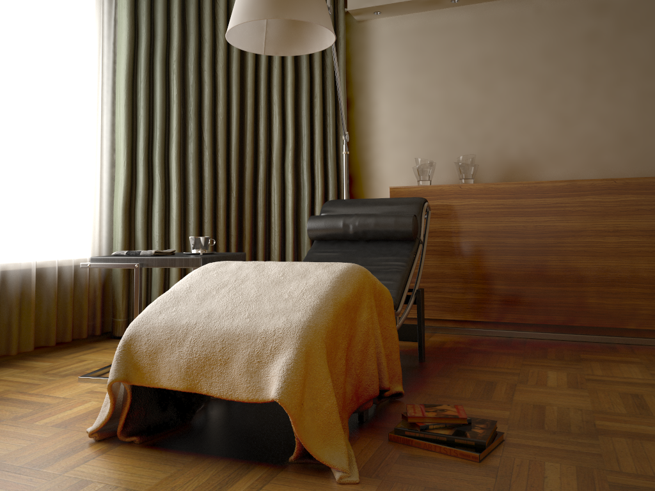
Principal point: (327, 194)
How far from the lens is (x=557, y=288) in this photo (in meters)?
3.17

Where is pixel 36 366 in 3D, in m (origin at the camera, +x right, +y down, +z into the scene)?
(-1.36, 0.80, 2.63)

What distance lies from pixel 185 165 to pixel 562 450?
103 inches

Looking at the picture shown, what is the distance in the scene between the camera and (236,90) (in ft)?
12.0

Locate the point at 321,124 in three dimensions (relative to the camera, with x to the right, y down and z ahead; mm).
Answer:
(-42, -481, 3859)

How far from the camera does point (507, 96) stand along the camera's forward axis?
376cm

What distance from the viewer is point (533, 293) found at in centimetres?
322

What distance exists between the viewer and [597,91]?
3.56 metres

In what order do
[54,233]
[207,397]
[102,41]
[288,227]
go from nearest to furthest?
[207,397]
[54,233]
[102,41]
[288,227]

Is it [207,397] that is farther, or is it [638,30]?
[638,30]

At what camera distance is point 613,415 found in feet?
6.16

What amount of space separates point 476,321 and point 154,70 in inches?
96.9

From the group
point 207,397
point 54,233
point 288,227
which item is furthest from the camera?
point 288,227

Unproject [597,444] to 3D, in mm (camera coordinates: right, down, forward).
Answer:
(779, 721, 1633)

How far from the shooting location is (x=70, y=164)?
308 cm

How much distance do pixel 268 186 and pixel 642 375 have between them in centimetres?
238

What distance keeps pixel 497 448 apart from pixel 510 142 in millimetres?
2489

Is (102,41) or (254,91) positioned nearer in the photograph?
(102,41)

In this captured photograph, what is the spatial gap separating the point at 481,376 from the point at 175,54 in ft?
8.27

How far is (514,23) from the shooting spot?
12.4ft

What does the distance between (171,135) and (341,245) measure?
1.31 metres

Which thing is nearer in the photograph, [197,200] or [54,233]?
[54,233]

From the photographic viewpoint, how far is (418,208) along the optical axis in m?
2.90
